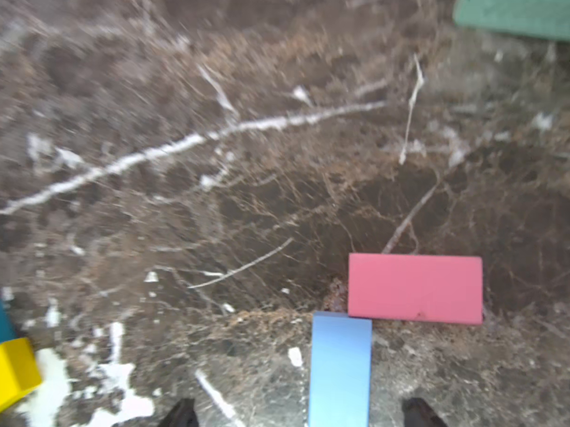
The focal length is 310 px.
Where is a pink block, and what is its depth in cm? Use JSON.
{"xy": [399, 287], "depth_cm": 15.0}
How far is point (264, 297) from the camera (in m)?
0.176
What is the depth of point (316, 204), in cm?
17.4
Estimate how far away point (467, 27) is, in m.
0.166
